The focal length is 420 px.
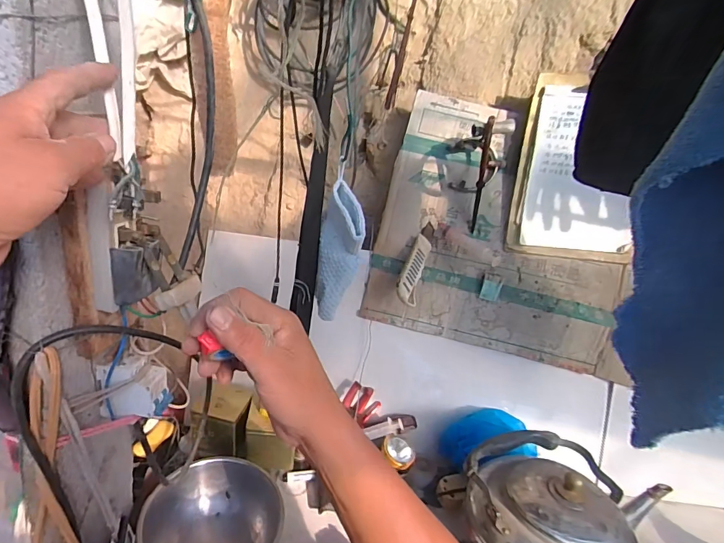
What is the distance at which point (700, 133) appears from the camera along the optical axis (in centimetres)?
14.5

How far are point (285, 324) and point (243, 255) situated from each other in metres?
0.536

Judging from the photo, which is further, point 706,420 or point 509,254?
point 509,254

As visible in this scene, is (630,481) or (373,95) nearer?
(373,95)

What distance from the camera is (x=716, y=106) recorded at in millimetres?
142

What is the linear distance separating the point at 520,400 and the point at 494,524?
467mm

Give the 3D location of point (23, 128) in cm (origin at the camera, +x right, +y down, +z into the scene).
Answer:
(-19.0, -8.0, 21.7)

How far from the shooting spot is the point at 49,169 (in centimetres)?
21.6

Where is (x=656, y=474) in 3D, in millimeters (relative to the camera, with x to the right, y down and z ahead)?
(582, 404, 898)

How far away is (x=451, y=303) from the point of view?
81.2 cm

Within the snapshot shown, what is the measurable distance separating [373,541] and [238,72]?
80.9cm

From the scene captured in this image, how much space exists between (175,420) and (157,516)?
23.2 centimetres

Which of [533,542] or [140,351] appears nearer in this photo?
[140,351]

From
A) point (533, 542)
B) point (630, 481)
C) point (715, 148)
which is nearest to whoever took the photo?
point (715, 148)

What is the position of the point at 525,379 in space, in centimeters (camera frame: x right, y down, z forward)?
(35.6, 23.9, 96.4)

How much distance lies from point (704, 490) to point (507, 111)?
0.814m

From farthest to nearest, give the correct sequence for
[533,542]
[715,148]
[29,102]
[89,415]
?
[533,542] > [89,415] > [29,102] > [715,148]

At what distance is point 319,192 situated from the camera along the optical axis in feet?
1.571

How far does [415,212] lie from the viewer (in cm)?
80.8

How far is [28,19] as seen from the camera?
289mm

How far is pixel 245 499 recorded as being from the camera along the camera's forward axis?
646 millimetres

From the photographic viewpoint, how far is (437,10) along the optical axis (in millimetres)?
821

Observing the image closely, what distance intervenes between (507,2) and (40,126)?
0.856 m
